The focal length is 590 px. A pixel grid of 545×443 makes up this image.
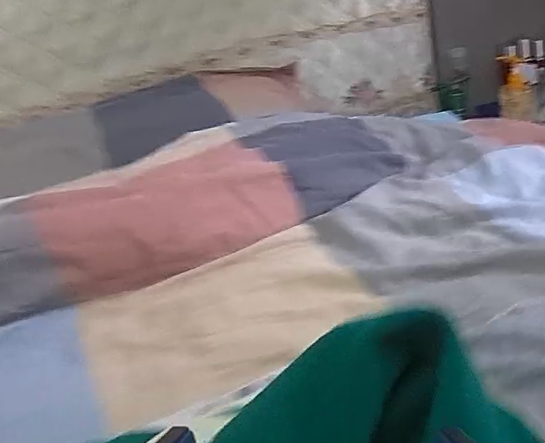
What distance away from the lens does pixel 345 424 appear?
0.866 ft

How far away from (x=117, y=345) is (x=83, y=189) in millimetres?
189

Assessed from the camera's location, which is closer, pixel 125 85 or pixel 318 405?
pixel 318 405

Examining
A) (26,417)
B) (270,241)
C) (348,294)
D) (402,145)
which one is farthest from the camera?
(402,145)

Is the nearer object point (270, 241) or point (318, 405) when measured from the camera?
point (318, 405)

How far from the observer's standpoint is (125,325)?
52.6 centimetres

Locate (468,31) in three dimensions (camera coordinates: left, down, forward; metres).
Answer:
(-0.389, -0.395, 1.108)

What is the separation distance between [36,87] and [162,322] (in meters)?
0.519

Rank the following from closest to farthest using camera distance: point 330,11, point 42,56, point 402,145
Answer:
point 402,145 → point 42,56 → point 330,11

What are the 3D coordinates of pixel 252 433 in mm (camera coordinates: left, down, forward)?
(10, 101, 270)

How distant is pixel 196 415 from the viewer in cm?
40.4

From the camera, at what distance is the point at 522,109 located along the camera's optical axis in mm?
1028

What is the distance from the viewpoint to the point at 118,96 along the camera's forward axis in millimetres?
881

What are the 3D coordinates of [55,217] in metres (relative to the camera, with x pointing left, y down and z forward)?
(0.223, -0.009, 0.577)

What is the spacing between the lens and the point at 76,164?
714mm

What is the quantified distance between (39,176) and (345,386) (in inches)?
21.93

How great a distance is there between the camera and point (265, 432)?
0.879ft

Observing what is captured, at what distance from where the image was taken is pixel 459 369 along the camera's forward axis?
257mm

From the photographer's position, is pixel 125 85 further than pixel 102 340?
Yes

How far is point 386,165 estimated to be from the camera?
0.667m

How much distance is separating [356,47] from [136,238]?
607mm

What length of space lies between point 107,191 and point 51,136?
23.8cm

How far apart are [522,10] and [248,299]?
1.001 meters
